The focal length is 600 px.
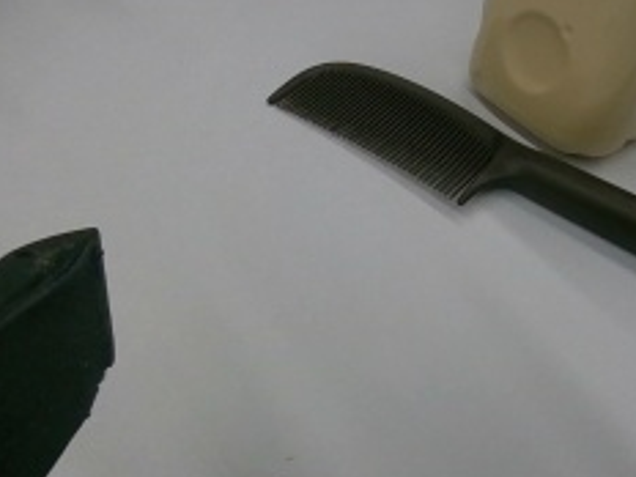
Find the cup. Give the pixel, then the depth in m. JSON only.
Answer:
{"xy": [626, 9], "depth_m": 0.198}

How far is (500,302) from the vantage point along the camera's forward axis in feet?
0.67

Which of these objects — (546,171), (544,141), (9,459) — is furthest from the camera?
(544,141)

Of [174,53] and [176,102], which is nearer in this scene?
[176,102]

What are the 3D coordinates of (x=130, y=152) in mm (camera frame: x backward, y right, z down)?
(-248, -77, -36)

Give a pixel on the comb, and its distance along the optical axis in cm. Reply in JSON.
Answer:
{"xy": [426, 138], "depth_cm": 25.1}

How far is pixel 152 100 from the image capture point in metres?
0.27

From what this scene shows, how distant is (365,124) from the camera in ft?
0.85

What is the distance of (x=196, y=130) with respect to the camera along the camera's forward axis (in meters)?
0.26

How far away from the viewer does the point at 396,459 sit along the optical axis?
0.556 ft

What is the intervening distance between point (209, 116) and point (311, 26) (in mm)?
93

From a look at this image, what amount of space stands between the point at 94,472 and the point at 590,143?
215 millimetres

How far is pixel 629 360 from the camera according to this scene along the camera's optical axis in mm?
192

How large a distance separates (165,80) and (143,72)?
13mm

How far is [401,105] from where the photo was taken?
0.26 meters

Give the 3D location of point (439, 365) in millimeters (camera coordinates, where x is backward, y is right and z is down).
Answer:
(-189, 39, 40)

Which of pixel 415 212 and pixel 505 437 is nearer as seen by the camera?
pixel 505 437

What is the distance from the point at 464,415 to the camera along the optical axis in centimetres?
17.8

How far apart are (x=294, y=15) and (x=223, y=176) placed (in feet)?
0.44
